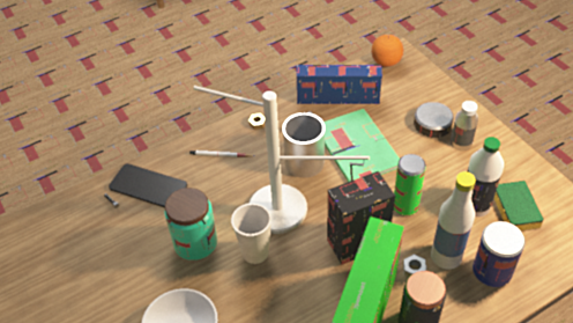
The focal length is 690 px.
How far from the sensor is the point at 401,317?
1191 millimetres

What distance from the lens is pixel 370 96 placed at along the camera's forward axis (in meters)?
1.575

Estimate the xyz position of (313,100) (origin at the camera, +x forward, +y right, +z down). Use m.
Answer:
(1.589, 0.063, -0.141)

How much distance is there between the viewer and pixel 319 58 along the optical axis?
2.628 m

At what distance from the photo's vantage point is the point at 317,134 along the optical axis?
4.789 feet

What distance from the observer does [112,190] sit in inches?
57.01

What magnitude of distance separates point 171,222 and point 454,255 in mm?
521

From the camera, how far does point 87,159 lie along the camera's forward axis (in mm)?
2335

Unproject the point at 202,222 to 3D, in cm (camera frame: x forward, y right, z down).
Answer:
(125.8, -15.2, 11.1)

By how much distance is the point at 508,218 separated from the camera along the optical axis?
133.6cm

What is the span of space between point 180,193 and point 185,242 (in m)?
0.090

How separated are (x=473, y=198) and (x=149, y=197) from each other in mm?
651

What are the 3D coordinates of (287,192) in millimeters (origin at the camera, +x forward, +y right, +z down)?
(1415, 1, 64)

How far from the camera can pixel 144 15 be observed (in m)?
2.840

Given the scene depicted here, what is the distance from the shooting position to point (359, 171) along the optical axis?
4.740ft

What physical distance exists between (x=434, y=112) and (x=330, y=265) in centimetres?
44.0
